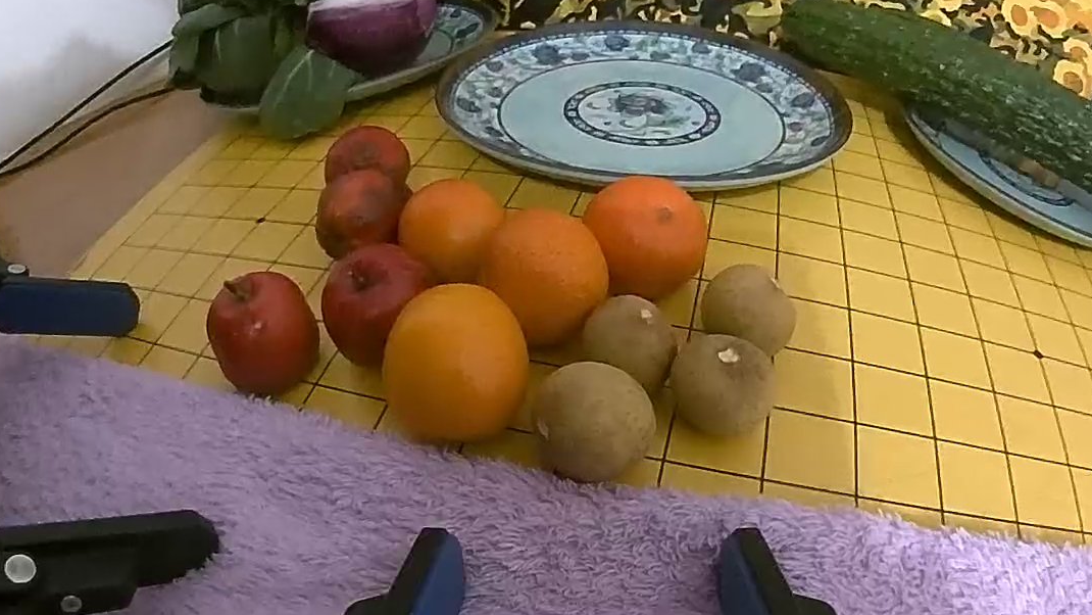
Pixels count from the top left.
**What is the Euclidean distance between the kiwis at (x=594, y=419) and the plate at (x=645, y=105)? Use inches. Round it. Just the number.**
7

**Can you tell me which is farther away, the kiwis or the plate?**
plate

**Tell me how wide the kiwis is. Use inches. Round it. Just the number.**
1

